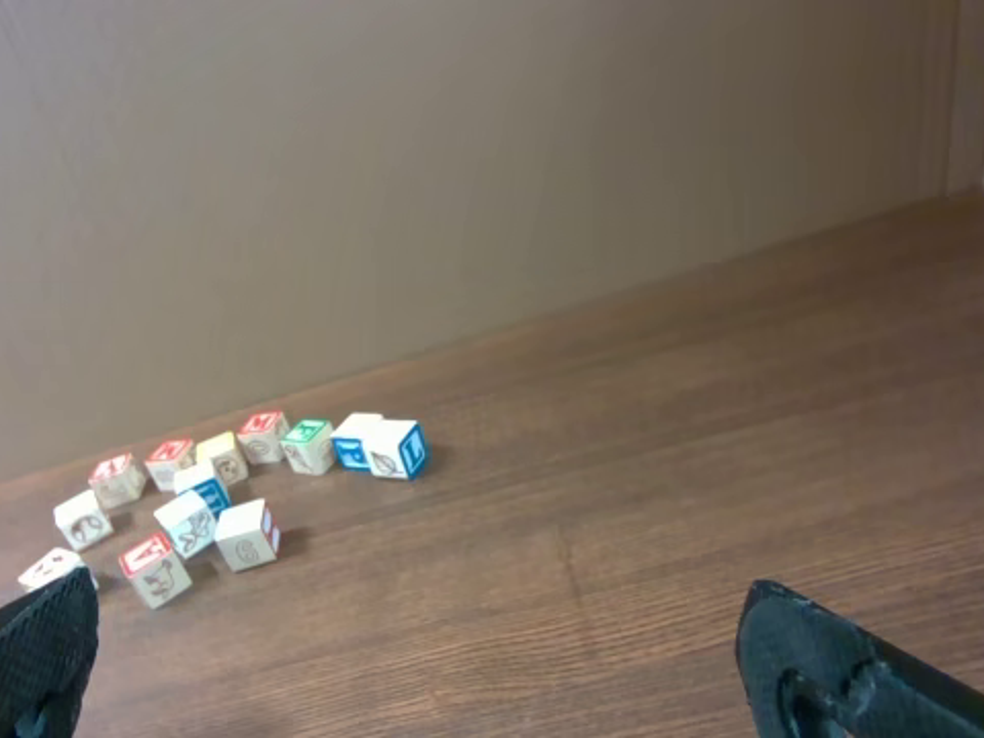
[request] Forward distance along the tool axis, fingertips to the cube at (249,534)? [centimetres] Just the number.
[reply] 25.6
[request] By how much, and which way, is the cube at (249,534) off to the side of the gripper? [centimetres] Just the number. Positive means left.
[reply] +10.6
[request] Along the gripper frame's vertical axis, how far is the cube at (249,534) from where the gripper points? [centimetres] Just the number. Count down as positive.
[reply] +19.2
